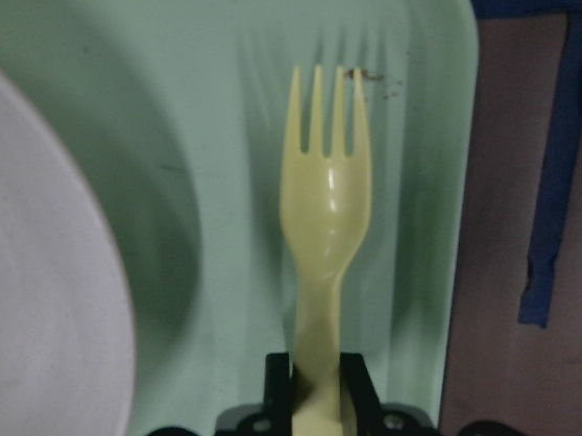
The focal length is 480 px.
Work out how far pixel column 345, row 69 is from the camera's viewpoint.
The depth is 13.6 cm.
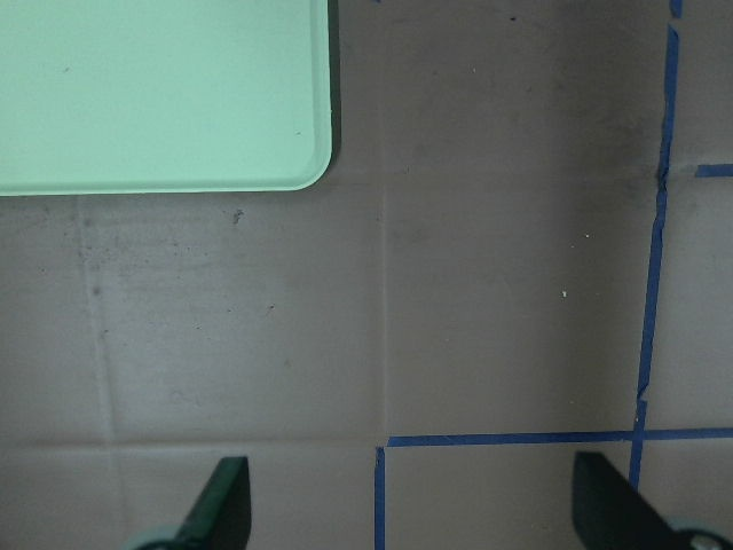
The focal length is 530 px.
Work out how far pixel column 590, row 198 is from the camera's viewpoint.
The depth is 43.8 cm.
